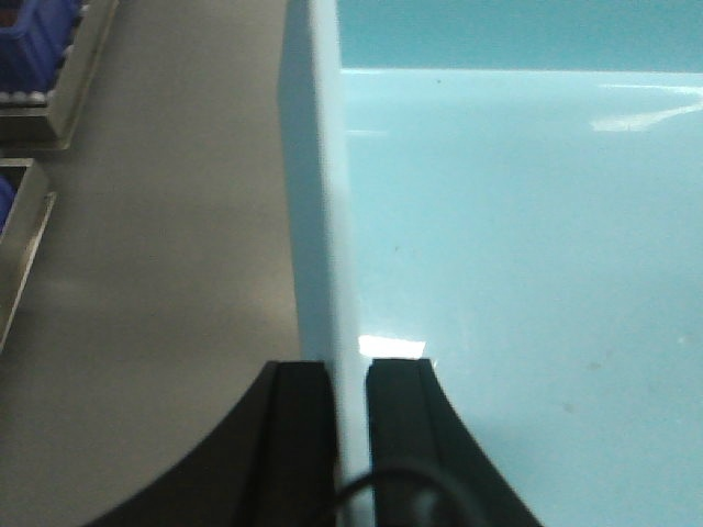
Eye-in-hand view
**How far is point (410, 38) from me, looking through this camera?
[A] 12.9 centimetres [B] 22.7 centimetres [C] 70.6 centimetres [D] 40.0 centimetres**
B

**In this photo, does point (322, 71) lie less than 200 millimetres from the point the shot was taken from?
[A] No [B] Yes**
B

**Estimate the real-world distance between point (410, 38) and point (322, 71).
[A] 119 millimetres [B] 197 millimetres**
A

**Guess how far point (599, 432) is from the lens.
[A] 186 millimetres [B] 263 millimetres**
A

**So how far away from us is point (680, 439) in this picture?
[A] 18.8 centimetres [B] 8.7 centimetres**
A

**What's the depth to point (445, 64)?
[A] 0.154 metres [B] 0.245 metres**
B

